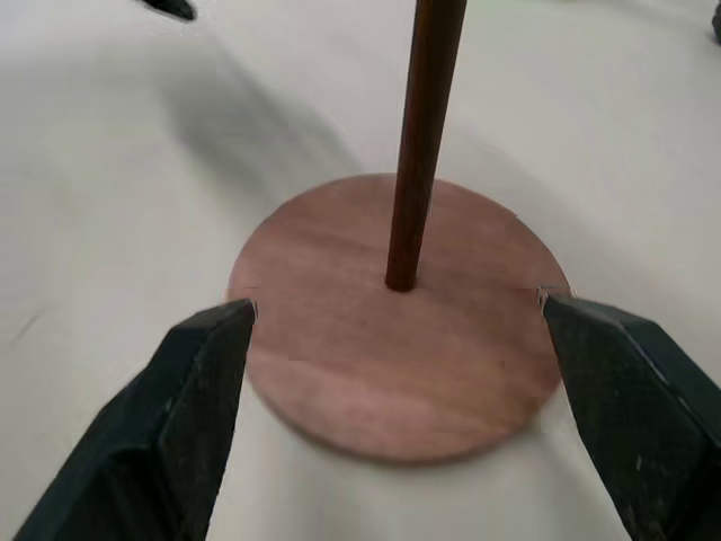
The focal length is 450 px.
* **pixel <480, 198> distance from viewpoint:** 21cm
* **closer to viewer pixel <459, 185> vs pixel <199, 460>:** Pixel <199, 460>
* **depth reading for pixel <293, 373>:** 15cm
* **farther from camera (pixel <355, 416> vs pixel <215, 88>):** Pixel <215, 88>
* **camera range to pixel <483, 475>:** 14cm
